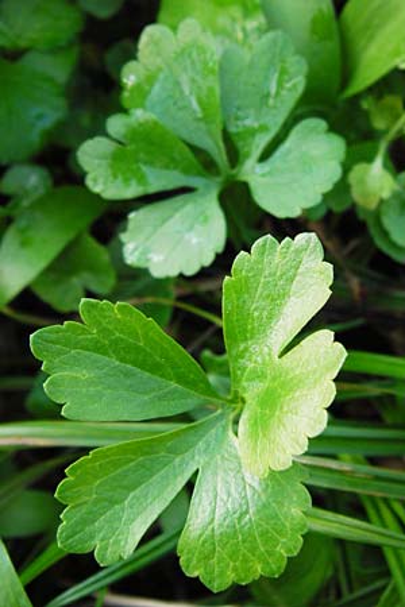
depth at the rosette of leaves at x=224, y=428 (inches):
8
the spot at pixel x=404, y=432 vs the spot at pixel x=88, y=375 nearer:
spot at pixel x=88, y=375
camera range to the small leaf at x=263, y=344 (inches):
8
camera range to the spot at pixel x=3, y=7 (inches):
11
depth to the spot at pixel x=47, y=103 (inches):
11
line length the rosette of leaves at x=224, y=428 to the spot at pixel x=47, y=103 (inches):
4
